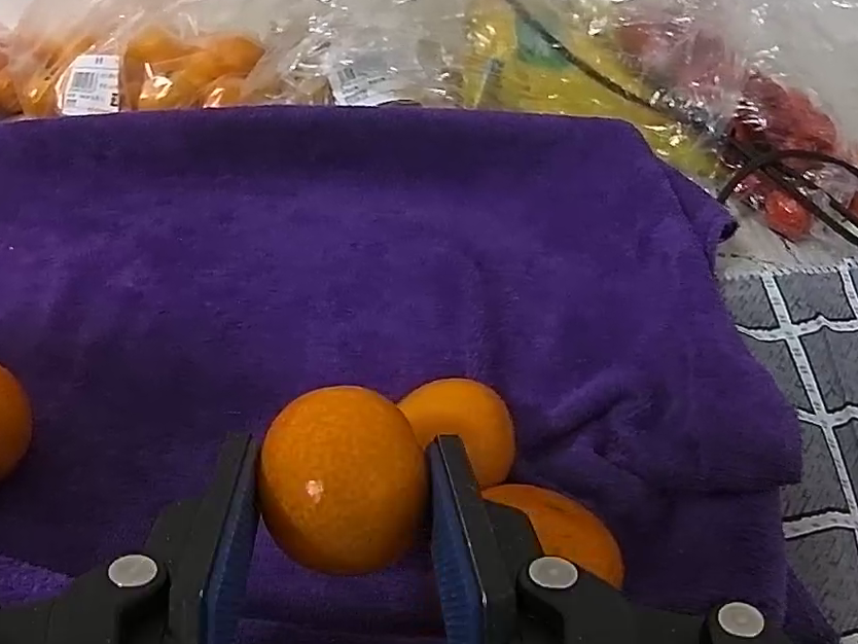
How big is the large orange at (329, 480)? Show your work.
True size ~ 2.9 cm
Edge pixels: (258, 480), (426, 480)
Apparent size = 426 - 258 = 168 px
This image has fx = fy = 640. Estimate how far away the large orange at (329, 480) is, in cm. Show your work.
Distance = focal length * true size / apparent size = 640 * 2.9 / 168 = 11.0 cm
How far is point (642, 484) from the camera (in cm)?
15.1
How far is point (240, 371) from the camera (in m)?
0.20
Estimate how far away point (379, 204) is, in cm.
25.2
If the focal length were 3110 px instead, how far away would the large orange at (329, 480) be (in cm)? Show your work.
Distance = focal length * true size / apparent size = 3110 * 2.9 / 168 = 53.7 cm
